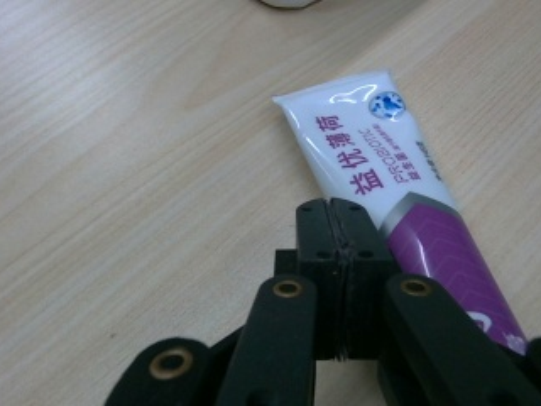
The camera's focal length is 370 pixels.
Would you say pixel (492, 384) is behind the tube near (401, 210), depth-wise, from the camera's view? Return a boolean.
false
